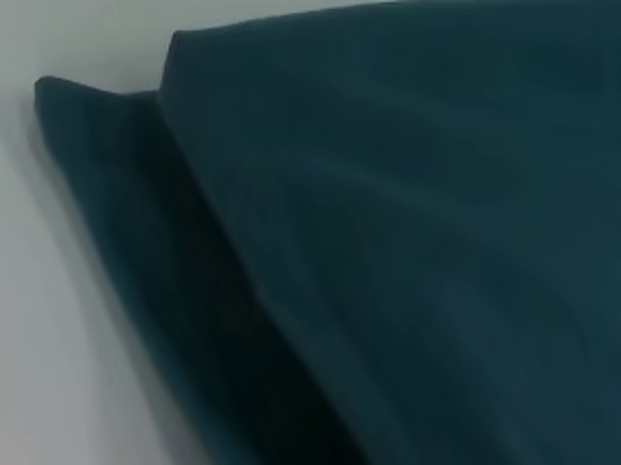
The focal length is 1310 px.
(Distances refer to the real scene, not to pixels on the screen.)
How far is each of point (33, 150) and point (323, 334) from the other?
0.077 m

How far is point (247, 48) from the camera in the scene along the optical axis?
1.015 feet

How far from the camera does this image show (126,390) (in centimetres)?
25.4

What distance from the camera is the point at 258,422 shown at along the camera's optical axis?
0.842 ft

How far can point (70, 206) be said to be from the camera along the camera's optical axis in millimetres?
278

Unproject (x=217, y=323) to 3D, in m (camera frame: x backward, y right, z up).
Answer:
(-0.267, -0.019, -0.018)

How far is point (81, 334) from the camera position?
0.848 ft

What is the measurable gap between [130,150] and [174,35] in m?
0.040

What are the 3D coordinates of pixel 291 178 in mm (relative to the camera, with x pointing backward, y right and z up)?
(-280, -4, 11)

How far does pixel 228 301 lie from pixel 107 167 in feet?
0.135

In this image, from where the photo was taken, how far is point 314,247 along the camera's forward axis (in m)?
0.269

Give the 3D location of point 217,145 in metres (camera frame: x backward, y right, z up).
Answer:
(-0.288, -0.020, 0.019)

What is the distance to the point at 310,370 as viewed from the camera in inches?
10.23

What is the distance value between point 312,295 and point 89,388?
47 mm

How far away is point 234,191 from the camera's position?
11.01 inches

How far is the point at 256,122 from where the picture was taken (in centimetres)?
29.2

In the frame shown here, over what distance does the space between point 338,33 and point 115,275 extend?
0.092 metres

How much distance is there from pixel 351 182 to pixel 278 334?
36 mm
